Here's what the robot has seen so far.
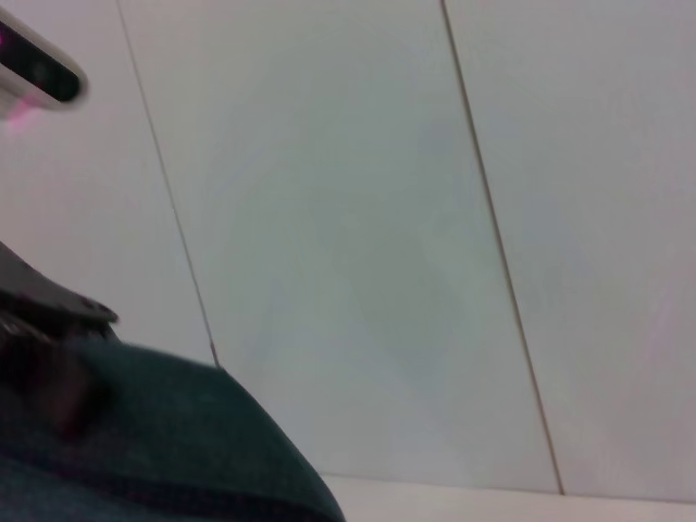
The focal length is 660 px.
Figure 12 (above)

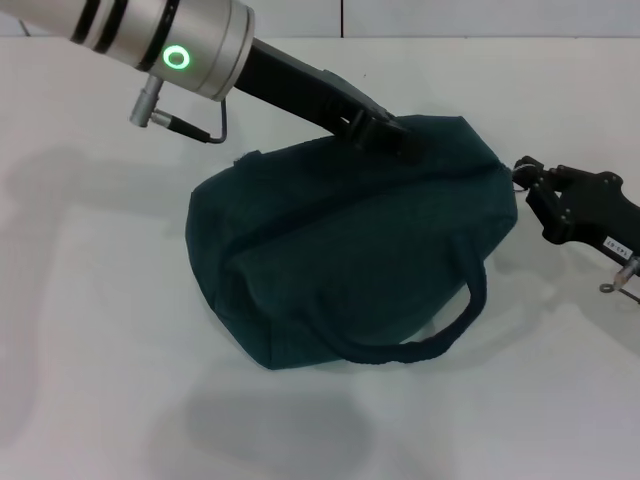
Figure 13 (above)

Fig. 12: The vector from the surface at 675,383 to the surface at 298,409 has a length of 36.0 cm.
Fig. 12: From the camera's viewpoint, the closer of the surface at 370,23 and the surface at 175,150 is the surface at 370,23.
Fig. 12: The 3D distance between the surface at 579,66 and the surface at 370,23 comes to 16.5 cm.
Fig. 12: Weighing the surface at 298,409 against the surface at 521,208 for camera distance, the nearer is the surface at 521,208.
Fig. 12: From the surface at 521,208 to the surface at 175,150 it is 39.2 cm.
